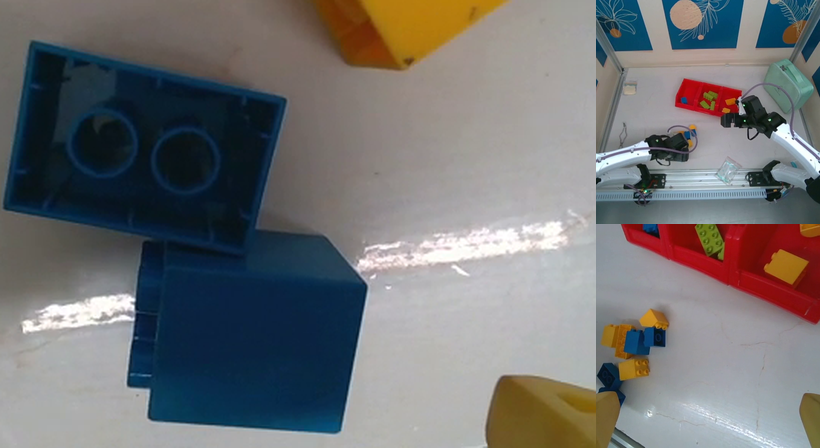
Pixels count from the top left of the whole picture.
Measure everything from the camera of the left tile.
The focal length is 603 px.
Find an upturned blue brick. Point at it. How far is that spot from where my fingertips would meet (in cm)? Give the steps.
Where the fingertips would meet: pixel (229, 409), depth ≈ 9.4 cm
Upturned blue brick: pixel (142, 144), depth ≈ 11.8 cm
Ahead = object depth - fingertip depth = 11.8 - 9.4 = 2.4 cm
Right of the fingertips ≈ -1.7 cm
Down from the fingertips ≈ -4.3 cm
Distance = sqrt(ahead^2 + right^2 + down^2) = sqrt(2.4^2 + (-1.7)^2 + (-4.3)^2) = 5.2 cm
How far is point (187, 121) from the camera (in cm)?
11.5
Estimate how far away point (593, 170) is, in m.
0.146
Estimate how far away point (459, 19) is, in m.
0.105
